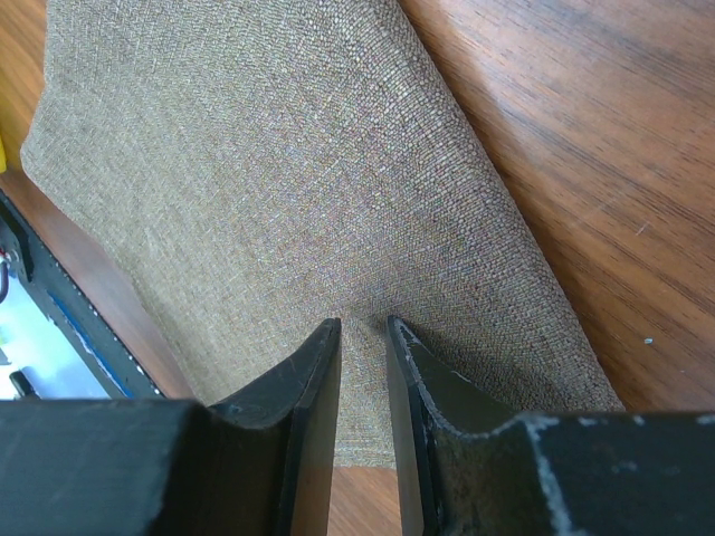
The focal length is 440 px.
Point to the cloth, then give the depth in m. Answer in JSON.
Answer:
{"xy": [280, 169], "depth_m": 0.153}

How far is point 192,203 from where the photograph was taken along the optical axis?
0.649 feet

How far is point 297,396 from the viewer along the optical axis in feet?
0.270

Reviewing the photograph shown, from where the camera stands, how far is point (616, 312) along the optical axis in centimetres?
10.5

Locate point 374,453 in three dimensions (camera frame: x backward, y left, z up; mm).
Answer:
(-182, -3, -74)

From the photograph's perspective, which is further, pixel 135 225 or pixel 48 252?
pixel 48 252

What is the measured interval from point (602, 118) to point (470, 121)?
0.030 meters

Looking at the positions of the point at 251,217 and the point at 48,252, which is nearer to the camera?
the point at 251,217

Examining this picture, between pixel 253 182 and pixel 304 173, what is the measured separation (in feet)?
0.094

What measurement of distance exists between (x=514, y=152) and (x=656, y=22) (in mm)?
35

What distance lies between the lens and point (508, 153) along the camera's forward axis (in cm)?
10.6

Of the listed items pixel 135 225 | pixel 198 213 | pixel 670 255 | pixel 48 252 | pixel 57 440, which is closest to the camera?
pixel 57 440

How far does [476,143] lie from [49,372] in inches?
28.01

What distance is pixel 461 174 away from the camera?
11.1 cm

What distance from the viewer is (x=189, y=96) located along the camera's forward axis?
167 mm

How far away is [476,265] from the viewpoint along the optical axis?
0.119 metres

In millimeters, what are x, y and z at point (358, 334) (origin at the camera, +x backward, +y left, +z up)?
(-161, 3, -22)

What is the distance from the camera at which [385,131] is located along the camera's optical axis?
12.0cm
